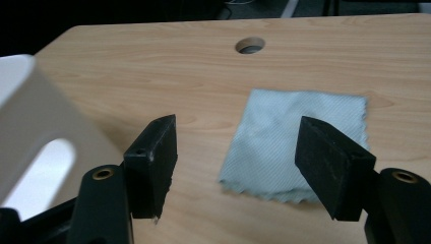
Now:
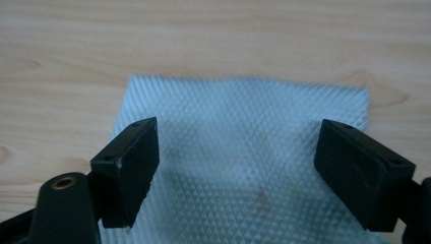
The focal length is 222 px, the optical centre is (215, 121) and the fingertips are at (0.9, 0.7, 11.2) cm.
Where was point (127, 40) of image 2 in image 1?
[244, 74]
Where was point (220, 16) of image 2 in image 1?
[293, 64]
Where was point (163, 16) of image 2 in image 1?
[262, 64]
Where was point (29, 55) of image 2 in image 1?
[197, 80]
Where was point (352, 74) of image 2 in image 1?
[364, 92]
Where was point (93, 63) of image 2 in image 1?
[228, 84]
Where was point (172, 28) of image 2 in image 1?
[267, 69]
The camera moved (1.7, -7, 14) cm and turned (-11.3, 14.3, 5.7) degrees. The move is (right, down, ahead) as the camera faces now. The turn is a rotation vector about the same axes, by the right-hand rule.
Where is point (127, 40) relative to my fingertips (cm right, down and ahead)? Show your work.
In image 1: (244, 74)
Lens distortion: small
Corrected for the turn = (244, 74) rotated by (11.3, -14.3, -5.7) degrees = (181, 25)
Disparity in x = 181 - 127 = 54 px
Pixels from centre = 181 - 215 = -34 px
Depth = (focal length × move right - pixels from centre × move ahead) / disparity = (222 × 1.7 - (-34) × 14) / 54 = (377.4 - (-476)) / 54 = 853.4 / 54 = 15.8 cm
Right of the camera = (x - centre x) × depth / focal length = (127 - 215) × 15.8 / 222 = -6.3 cm
Down from the camera = (y - centre y) × depth / focal length = (40 - 121) × 15.8 / 222 = -5.8 cm
From the fingertips = (right, down, depth) - fingertips = (-6.3, -5.8, 15.8) - (0.9, 0.7, 11.2) = (-7.2, -6.5, 4.6) cm
Between the fingers? no
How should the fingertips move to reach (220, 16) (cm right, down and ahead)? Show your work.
In image 1: (293, 64)
Lens distortion: small
Corrected for the turn = (293, 64) rotated by (11.3, -14.3, -5.7) degrees = (230, 13)
Disparity in x = 230 - 220 = 10 px
Pixels from centre = 230 - 215 = 15 px
Depth = (focal length × move right - pixels from centre × move ahead) / disparity = (222 × 1.7 - 15 × 14) / 10 = (377.4 - 210) / 10 = 167.4 / 10 = 16.7 cm
Right of the camera = (x - centre x) × depth / focal length = (220 - 215) × 16.7 / 222 = 0.4 cm
Down from the camera = (y - centre y) × depth / focal length = (16 - 121) × 16.7 / 222 = -7.9 cm
From the fingertips = (right, down, depth) - fingertips = (0.4, -7.9, 16.7) - (0.9, 0.7, 11.2) = (-0.5, -8.6, 5.5) cm
Between the fingers? no
